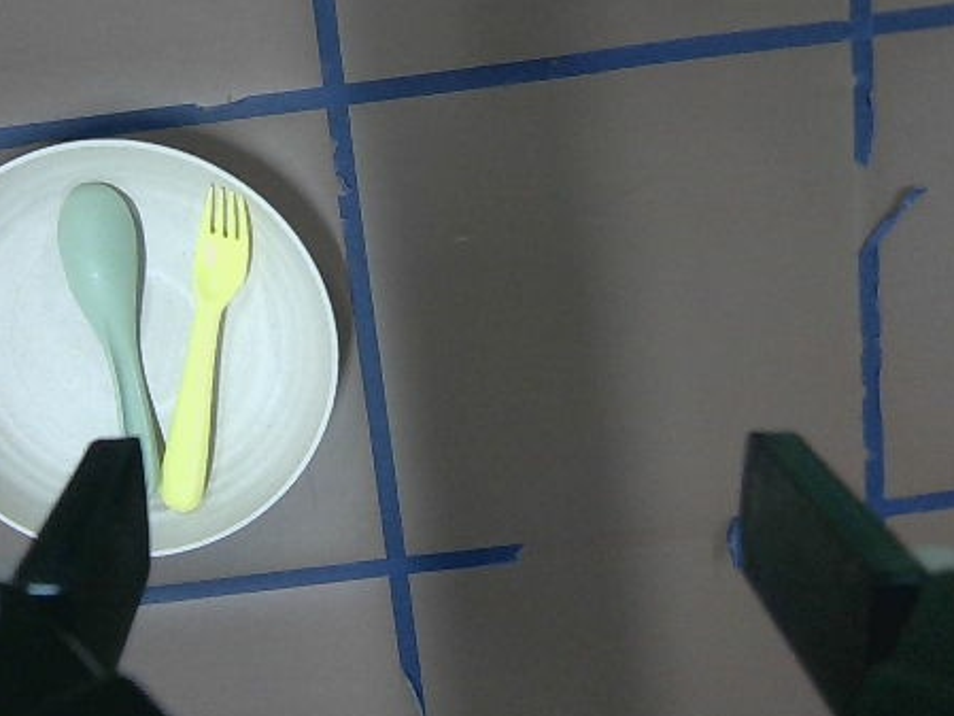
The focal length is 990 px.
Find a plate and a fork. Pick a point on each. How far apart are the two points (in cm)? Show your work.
Plate: pixel (9, 391), depth ≈ 47.3 cm
Fork: pixel (228, 241), depth ≈ 45.1 cm
Offset across the image ≈ 12.9 cm
Depth offset = 47.3 - 45.1 = 2.2 cm
Total distance = sqrt(offset across the image^2 + depth offset^2) = sqrt(12.9^2 + 2.2^2) = 13.1 cm
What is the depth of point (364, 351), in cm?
47.4
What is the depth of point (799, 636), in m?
0.125
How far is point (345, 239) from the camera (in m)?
0.463
